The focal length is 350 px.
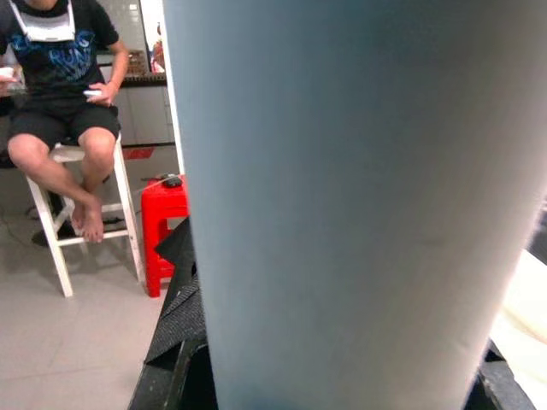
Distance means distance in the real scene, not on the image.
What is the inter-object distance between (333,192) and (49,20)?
1.704 metres

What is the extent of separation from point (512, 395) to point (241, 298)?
0.051 meters

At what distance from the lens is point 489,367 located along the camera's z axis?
0.064 meters

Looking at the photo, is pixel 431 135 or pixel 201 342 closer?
pixel 431 135

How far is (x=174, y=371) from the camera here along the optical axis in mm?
62

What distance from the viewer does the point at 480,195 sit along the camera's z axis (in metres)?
0.044

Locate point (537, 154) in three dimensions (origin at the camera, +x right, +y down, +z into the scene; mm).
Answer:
(33, -6, 43)

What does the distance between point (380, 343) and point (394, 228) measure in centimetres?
2.0

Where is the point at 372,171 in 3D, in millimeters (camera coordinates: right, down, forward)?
(12, -4, 43)

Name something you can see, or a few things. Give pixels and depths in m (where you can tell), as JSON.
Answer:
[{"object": "seated person", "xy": [59, 78]}, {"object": "red stool", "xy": [161, 231]}, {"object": "leg", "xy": [359, 196], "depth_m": 0.044}]

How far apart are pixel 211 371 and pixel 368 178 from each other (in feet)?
0.157

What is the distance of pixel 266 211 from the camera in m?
0.048

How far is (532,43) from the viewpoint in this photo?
38mm

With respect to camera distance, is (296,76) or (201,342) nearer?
(296,76)

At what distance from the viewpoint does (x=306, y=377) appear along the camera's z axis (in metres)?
0.058

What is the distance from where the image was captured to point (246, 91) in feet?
0.140

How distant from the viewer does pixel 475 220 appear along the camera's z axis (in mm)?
46

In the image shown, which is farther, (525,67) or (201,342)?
(201,342)
